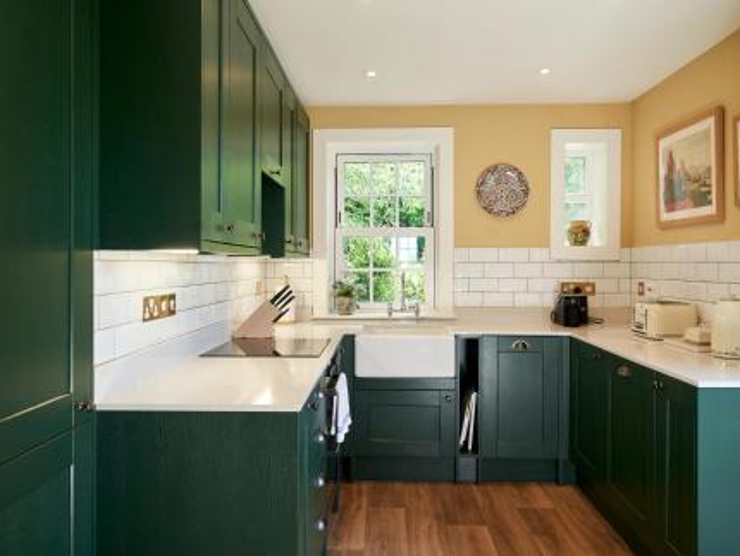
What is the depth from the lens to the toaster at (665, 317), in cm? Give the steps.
Edge pixels: (632, 319), (698, 319)
Actual size across the line of sight ≈ 35.6 cm
Size in the image = 698 − 632 = 66 px
Focal length ≈ 540 px
Distance from the camera = focal length × actual size / size in the image = 540 × 35.6 / 66 = 291.3 cm
